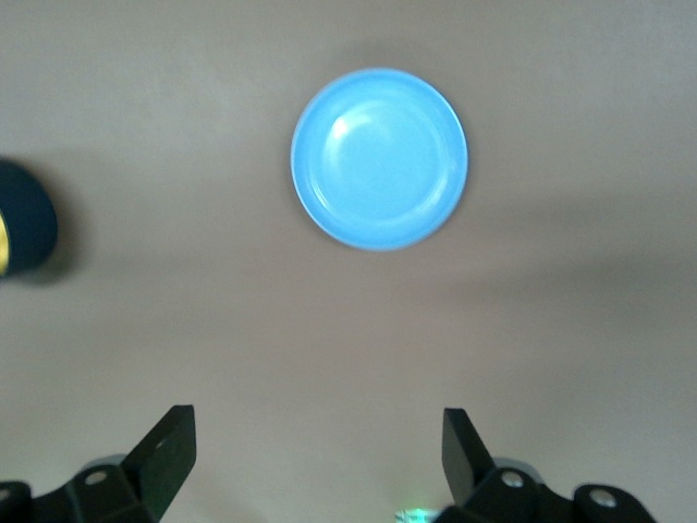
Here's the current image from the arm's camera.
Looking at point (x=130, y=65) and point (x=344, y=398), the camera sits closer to point (x=130, y=65).
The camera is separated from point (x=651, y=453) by 58 cm.
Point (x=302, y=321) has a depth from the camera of 57 cm.
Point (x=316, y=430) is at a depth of 62 cm.
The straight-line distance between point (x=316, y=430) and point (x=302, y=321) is 17 cm.
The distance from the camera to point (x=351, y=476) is 63 cm.
